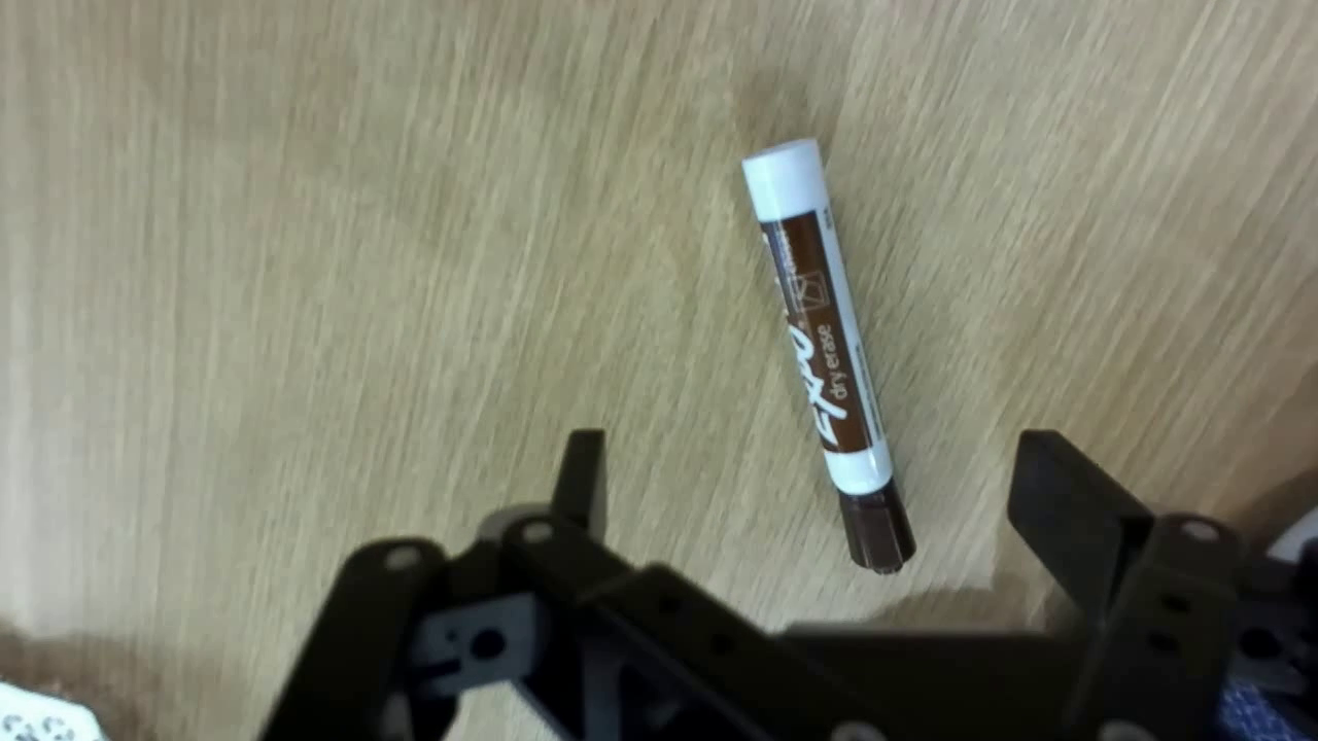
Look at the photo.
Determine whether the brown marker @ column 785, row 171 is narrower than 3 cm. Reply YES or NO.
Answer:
YES
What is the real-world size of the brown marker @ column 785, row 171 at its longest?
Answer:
Best guess, 11.5 cm.
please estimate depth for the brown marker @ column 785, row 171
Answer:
17.0 cm, roughly.
